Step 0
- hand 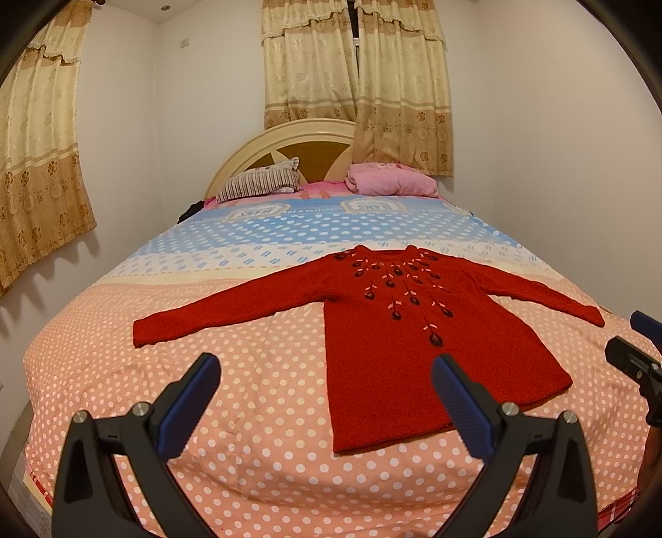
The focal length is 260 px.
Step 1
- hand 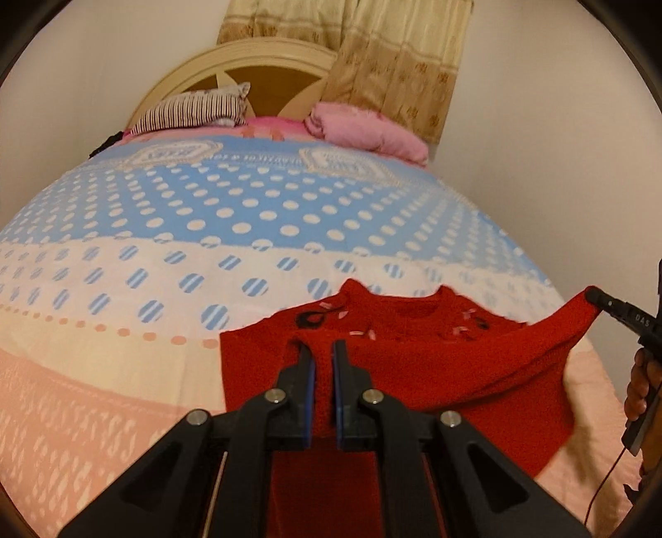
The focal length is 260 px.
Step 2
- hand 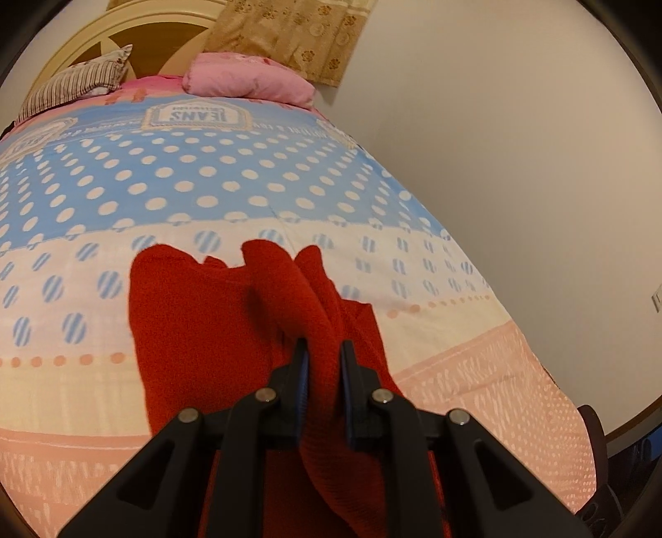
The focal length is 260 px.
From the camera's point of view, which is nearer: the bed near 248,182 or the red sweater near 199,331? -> The nearer to the camera, of the bed near 248,182 and the red sweater near 199,331, is the red sweater.
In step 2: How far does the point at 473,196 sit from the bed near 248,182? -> The bed near 248,182 and the point at 473,196 sit about 1.25 m from each other.
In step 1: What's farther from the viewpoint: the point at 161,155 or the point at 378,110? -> Given the point at 161,155 and the point at 378,110, the farther one from the lens is the point at 378,110.
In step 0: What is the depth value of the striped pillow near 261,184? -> The distance between the lens and the striped pillow near 261,184 is 1.62 m.
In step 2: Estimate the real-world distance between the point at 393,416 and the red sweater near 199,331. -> The point at 393,416 and the red sweater near 199,331 are 0.12 m apart.
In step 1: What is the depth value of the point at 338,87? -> The camera is separated from the point at 338,87 by 1.12 m.
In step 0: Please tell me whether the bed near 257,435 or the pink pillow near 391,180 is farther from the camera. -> Measured from the camera, the farther of the bed near 257,435 and the pink pillow near 391,180 is the pink pillow.
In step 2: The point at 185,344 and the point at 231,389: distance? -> The 3D distance between the point at 185,344 and the point at 231,389 comes to 0.04 m.
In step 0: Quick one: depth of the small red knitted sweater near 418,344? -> The distance from the camera to the small red knitted sweater near 418,344 is 0.34 m.
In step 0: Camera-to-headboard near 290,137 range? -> Relative to the camera, the headboard near 290,137 sits at a depth of 1.70 m.
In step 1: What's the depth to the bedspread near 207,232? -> The bedspread near 207,232 appears at a camera distance of 0.34 m.
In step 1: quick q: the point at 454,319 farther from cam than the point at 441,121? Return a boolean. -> False
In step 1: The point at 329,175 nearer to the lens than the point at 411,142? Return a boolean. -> True
